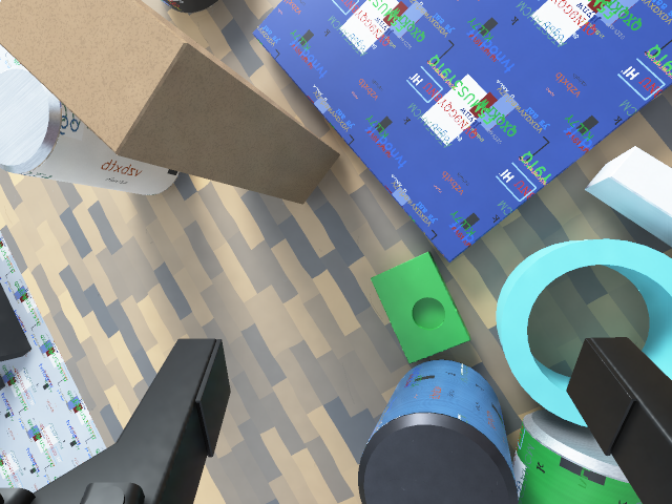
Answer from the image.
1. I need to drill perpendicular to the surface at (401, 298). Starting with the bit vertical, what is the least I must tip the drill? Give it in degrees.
0°.
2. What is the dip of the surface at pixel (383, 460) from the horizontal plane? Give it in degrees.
0°.
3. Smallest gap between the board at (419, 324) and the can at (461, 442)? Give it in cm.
0.4cm.
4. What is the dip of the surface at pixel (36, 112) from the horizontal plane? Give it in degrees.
0°.
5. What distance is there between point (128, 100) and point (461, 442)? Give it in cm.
19.7cm.
